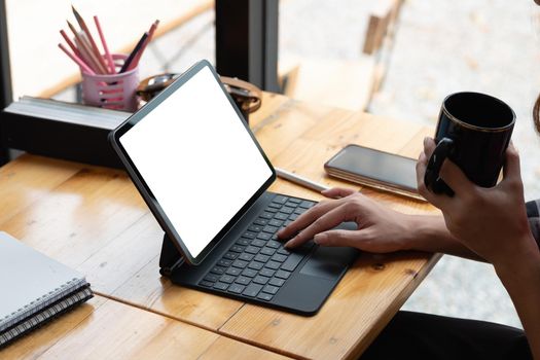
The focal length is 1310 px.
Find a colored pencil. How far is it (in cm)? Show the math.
Pixel: (91, 39)
Endpoints: (72, 5), (107, 72)
Size in pixels = √((107 - 72)² + (72 - 5)²) = 76 px
True size ≈ 11.3 cm
Depth = focal length · true size / size in pixels = 1310 · 11.3 / 76 = 194.8 cm
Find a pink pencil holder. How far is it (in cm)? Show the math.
Pixel: (112, 87)
Endpoints: (82, 92), (138, 84)
Size in pixels = √((138 - 82)² + (92 - 84)²) = 57 px
True size ≈ 8.4 cm
Depth = focal length · true size / size in pixels = 1310 · 8.4 / 57 = 193.1 cm
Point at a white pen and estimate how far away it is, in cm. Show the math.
Pixel: (300, 180)
Endpoints: (274, 168), (327, 189)
Size in pixels = √((327 - 274)² + (189 - 168)²) = 57 px
True size ≈ 8.2 cm
Depth = focal length · true size / size in pixels = 1310 · 8.2 / 57 = 188.5 cm
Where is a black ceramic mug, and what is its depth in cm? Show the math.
Pixel: (470, 139)
Endpoints: (443, 192), (493, 97)
Size in pixels = √((493 - 443)² + (192 - 97)²) = 107 px
True size ≈ 12.7 cm
Depth = focal length · true size / size in pixels = 1310 · 12.7 / 107 = 155.5 cm
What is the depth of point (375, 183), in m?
1.843
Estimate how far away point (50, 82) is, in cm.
242.2
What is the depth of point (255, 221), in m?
1.754
